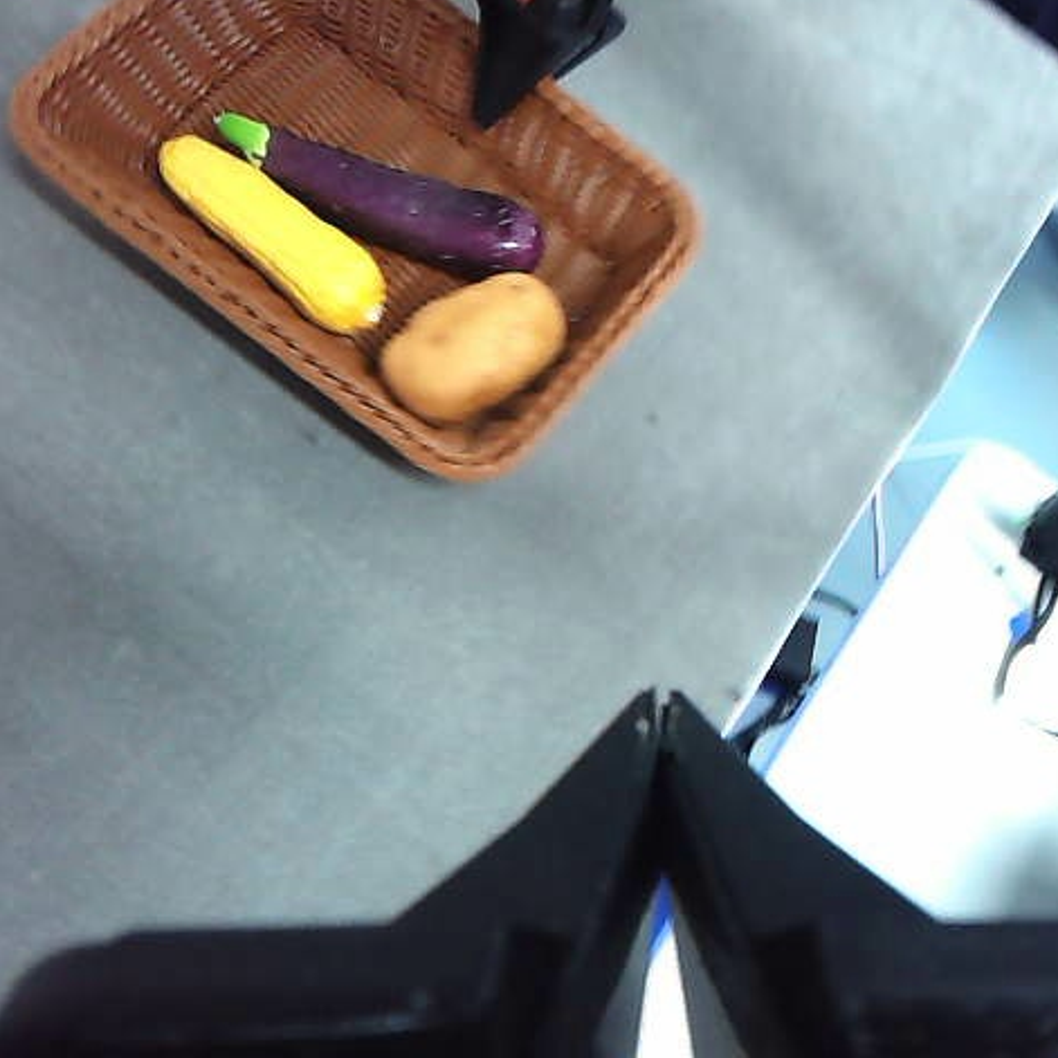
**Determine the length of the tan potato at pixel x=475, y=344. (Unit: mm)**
Approx. 98 mm

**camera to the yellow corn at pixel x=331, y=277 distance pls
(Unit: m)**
Approx. 0.501 m

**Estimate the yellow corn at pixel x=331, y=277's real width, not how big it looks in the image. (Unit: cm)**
Approx. 3.8 cm

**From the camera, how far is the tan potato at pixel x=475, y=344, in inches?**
Approx. 20.0 in

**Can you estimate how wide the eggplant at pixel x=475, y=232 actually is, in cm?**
Approx. 3.8 cm

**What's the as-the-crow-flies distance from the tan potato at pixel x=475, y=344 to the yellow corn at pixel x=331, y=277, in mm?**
Approx. 76 mm

